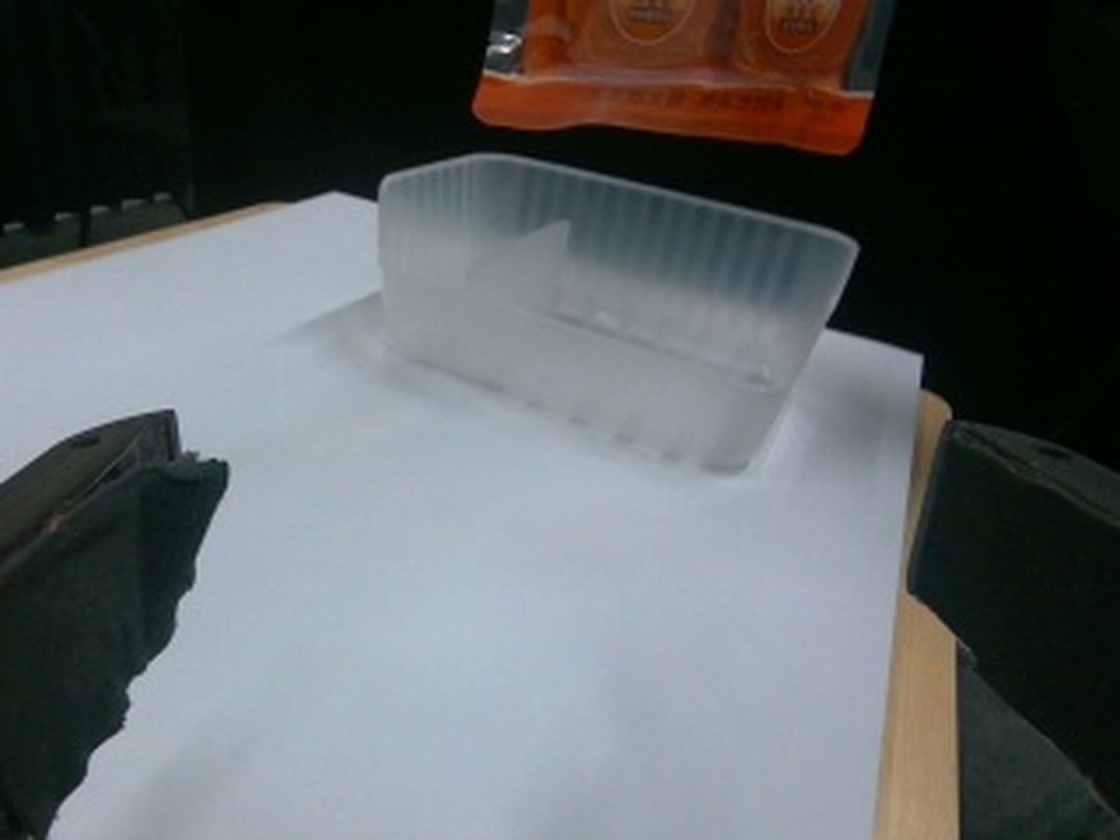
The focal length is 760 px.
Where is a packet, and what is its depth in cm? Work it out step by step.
Location: (698, 68)
Opposite edges: (481, 77), (873, 77)
Apparent size = 873 − 481 = 392 px
True size ≈ 16.4 cm
Depth = focal length × true size / apparent size = 760 × 16.4 / 392 = 31.8 cm
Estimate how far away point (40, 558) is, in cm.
6.4
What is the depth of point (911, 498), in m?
0.373
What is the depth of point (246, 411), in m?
0.367
